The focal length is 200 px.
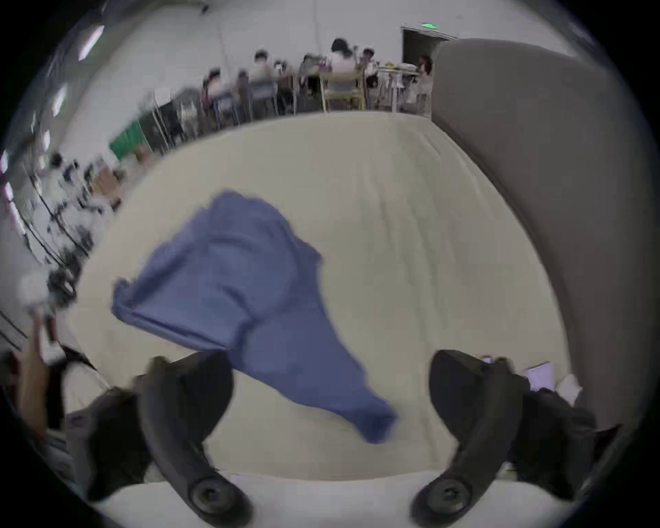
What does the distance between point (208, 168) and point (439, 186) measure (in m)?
1.065

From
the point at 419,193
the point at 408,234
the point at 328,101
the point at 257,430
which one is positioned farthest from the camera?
the point at 328,101

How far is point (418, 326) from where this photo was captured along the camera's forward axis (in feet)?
0.966

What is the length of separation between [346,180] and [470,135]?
22.60 inches

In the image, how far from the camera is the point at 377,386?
25.1 cm

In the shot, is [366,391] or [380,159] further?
[380,159]

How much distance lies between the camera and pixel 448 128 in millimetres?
692

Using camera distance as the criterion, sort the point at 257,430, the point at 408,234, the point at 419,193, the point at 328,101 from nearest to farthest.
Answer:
the point at 257,430, the point at 408,234, the point at 419,193, the point at 328,101

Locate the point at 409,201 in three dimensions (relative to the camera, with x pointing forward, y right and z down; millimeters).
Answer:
(472, 211, -165)

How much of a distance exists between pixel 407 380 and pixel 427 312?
120 millimetres

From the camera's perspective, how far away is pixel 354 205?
1.586 feet

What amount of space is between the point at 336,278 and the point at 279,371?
193 mm

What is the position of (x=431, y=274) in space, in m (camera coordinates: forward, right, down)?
(0.346, 0.197, 0.019)

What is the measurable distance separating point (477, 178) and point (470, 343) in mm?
580

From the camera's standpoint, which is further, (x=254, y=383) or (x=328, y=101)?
(x=328, y=101)

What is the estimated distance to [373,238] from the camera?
0.413 metres

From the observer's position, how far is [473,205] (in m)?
0.443

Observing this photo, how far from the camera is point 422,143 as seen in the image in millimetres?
697

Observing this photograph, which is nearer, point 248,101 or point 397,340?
point 397,340

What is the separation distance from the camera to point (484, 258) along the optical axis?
0.345m

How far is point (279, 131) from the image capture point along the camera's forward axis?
1.000 m

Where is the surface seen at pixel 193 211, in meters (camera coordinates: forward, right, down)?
(0.594, -0.505, -0.197)

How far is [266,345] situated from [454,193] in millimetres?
618
